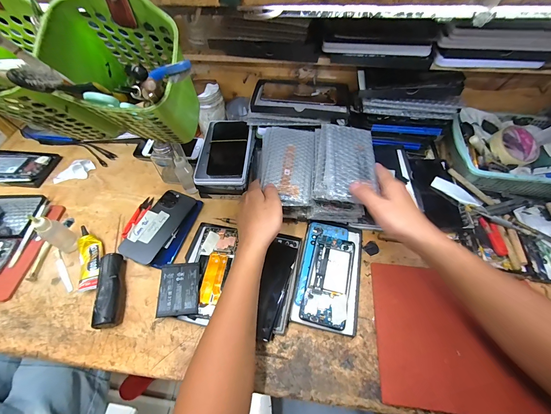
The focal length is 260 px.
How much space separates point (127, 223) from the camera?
526mm

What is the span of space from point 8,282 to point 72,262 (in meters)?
0.099

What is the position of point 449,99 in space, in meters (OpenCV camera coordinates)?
(0.321, -0.198, 0.486)

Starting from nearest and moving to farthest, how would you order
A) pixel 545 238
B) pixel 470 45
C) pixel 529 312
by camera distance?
pixel 529 312, pixel 470 45, pixel 545 238

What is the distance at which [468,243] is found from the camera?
473 mm

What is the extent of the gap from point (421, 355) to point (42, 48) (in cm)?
54.0

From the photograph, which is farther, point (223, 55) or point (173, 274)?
point (223, 55)

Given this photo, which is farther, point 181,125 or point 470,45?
point 470,45

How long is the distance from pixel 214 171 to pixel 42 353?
0.571m

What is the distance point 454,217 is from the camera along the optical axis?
1.614 feet

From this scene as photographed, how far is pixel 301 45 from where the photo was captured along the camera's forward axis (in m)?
0.452

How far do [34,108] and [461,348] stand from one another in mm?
578

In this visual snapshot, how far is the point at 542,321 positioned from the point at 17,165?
37.79 inches

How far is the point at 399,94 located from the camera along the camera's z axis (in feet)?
1.590

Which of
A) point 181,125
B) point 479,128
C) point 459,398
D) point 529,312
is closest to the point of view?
point 181,125

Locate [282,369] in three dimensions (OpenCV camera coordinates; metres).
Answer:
(0.011, 0.236, 0.382)

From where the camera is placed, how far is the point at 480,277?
0.322 meters

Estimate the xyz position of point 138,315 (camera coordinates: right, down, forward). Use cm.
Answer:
(-22.5, 17.8, 43.2)

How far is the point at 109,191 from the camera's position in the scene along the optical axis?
584 mm

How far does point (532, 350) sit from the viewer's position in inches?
11.71

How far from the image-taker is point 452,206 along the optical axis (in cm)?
49.9

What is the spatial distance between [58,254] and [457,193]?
2.506ft

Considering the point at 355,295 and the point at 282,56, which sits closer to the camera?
the point at 355,295
